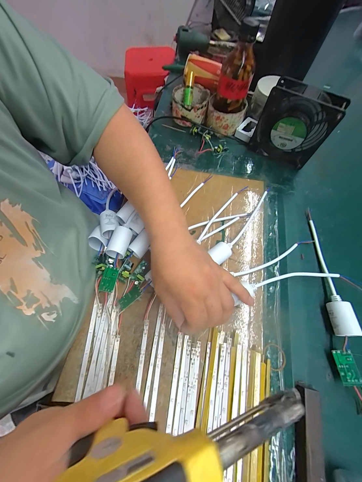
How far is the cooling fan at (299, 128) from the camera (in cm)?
34.9
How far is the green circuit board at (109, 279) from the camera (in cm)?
26.6
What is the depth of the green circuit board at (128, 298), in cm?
26.5
